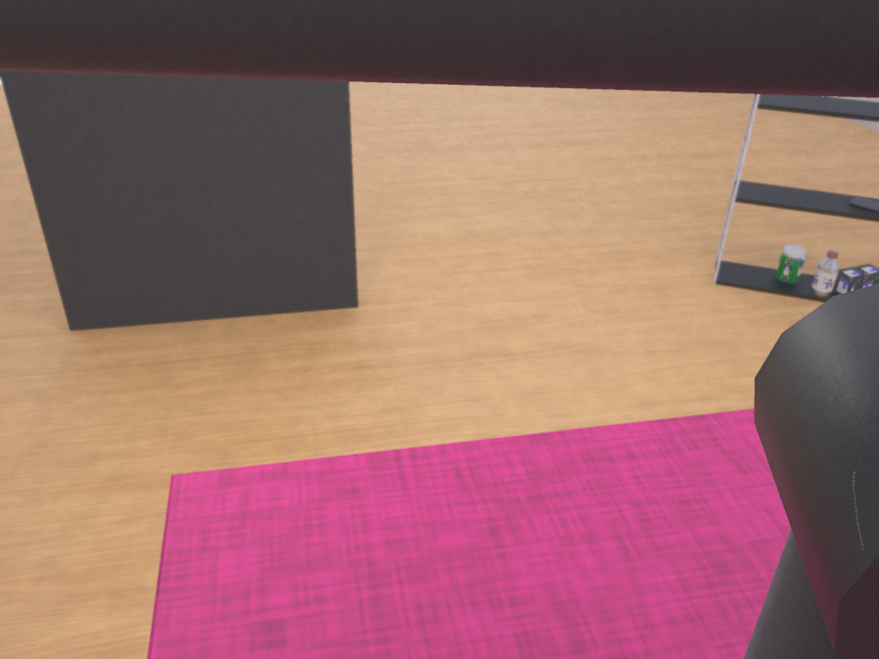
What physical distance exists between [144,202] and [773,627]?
2.038 m

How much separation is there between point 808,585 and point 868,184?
3.507m

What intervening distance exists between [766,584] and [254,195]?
1867 mm

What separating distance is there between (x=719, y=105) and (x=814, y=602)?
4.343 metres

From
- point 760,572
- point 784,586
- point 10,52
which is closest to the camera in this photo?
point 784,586

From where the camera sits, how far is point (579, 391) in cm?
195.6

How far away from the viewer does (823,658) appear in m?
0.149

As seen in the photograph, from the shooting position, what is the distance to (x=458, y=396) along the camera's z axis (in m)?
1.932

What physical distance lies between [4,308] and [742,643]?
2.363 meters

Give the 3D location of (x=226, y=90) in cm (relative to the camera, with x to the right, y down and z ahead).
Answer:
(-51.1, -57.3, 188.5)

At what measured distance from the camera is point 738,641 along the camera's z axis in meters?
0.311

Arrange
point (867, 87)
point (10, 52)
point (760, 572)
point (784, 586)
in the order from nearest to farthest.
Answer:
point (867, 87)
point (784, 586)
point (10, 52)
point (760, 572)

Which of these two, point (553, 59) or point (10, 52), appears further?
point (10, 52)

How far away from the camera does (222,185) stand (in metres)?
2.007

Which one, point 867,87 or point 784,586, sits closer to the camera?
point 867,87

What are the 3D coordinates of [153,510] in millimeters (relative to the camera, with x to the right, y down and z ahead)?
(-578, 367, 1588)

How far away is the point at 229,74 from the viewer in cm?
17.6

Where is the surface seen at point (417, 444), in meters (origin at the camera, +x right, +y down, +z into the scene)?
(-0.049, 0.261, 1.775)

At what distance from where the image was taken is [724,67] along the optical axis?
12.8cm

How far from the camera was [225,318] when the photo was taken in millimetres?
2213

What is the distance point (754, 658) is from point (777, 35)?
129 mm

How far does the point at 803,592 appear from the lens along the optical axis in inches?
5.94
